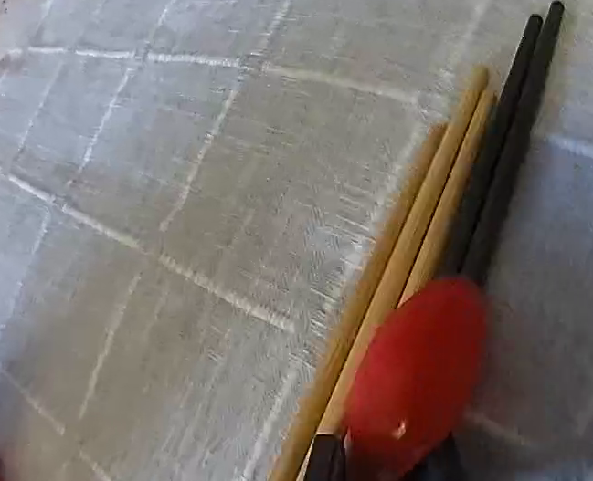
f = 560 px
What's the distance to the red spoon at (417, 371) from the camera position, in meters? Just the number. 0.106
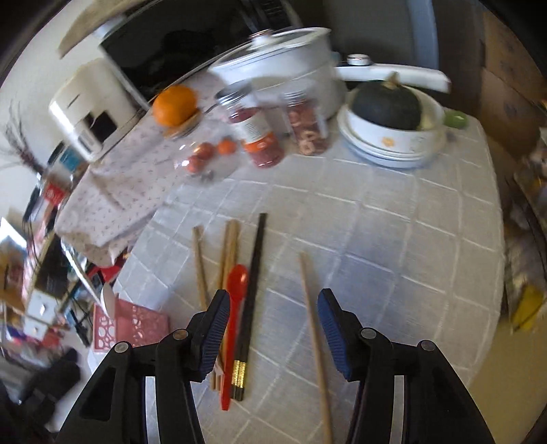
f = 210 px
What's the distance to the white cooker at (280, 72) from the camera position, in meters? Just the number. 0.242
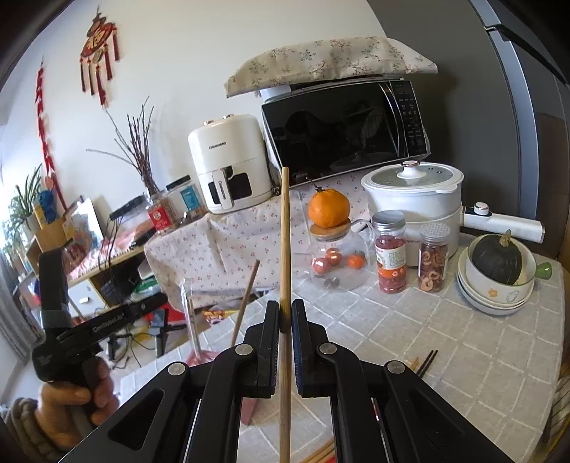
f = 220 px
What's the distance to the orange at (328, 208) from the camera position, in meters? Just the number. 0.384
